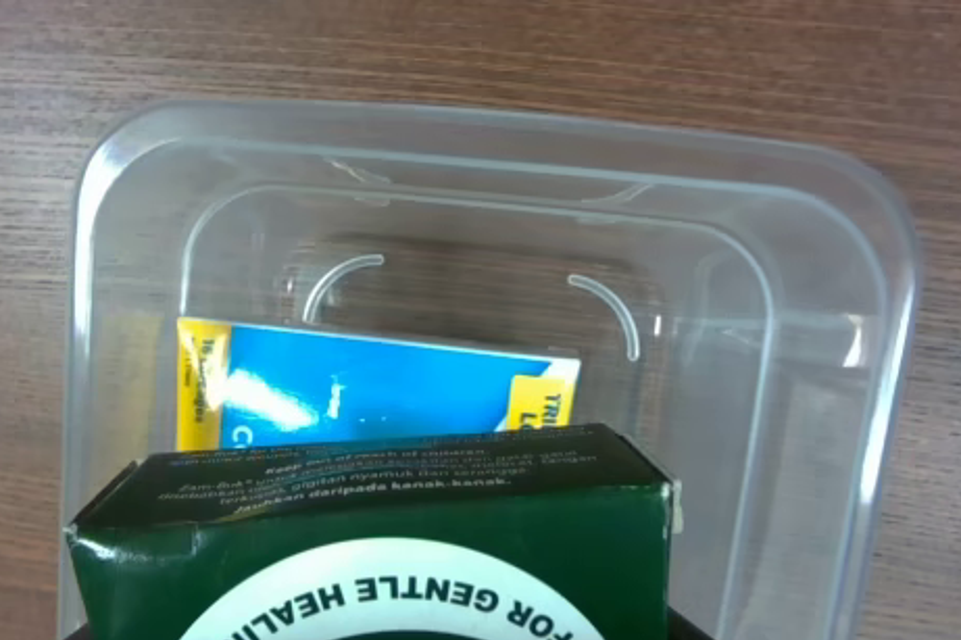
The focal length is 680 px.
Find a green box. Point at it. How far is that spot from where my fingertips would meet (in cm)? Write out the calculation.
Where the fingertips would meet: pixel (407, 621), depth ≈ 9.5 cm
Green box: pixel (365, 595), depth ≈ 7.0 cm
Forward = object depth - fingertip depth = 7.0 - 9.5 = -2.5 cm
Right of the fingertips ≈ -0.4 cm
Down from the fingertips ≈ -1.2 cm
Straight-line distance = √(forward² + right² + down²) = √((-2.5)² + (-0.4)² + (-1.2)²) = 2.8 cm
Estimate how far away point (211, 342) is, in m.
0.136
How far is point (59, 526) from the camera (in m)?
0.228
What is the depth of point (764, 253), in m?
0.195
